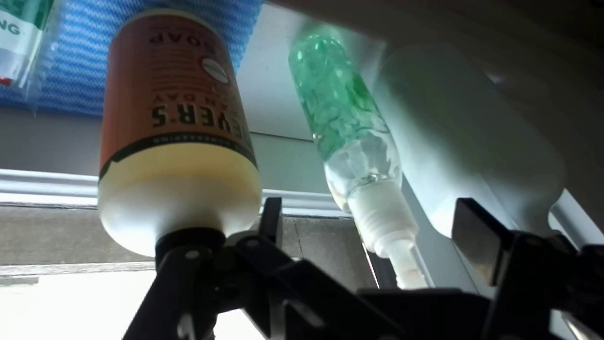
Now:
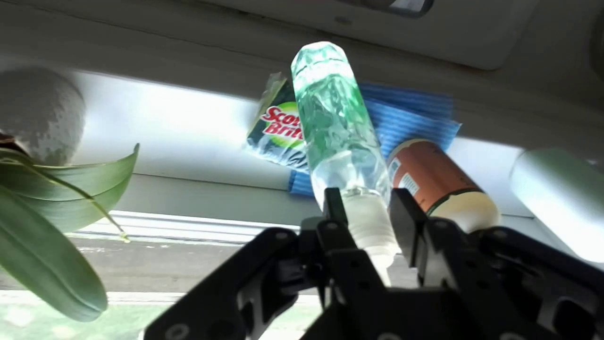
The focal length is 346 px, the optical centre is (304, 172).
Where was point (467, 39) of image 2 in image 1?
out of view
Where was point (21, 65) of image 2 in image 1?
out of view
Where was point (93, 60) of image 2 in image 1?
out of view
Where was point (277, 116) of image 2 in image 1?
out of view
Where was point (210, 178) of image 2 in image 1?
out of view
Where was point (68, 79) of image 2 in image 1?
out of view
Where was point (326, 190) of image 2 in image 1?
moved
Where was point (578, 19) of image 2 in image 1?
out of view
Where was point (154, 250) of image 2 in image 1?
out of view
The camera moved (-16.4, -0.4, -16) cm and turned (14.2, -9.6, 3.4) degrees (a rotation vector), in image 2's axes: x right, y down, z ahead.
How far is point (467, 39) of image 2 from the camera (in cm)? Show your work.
In image 1: out of view, so can't triangulate
Estimated depth ≈ 57.7 cm
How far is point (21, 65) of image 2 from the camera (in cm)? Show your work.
In image 1: out of view, so can't triangulate
Estimated depth ≈ 28.1 cm
